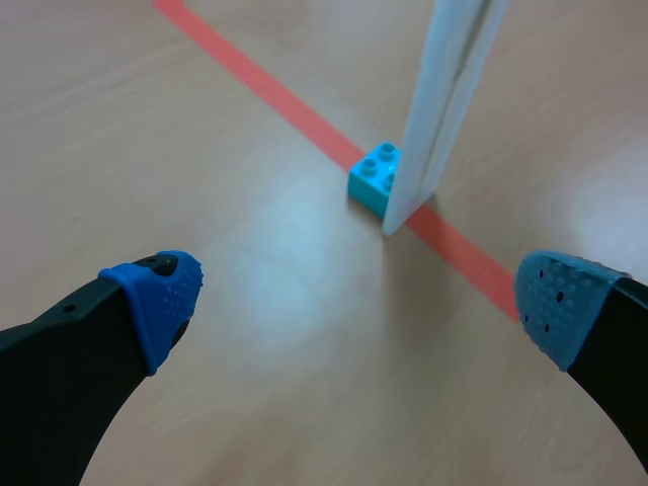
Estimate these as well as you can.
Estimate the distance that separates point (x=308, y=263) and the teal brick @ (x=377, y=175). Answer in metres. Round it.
Close to 0.06m.
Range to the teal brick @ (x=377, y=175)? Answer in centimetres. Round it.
Roughly 20cm.
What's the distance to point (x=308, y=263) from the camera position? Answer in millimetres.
Its depth is about 201mm.
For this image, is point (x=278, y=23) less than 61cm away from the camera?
yes
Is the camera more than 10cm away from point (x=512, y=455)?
yes
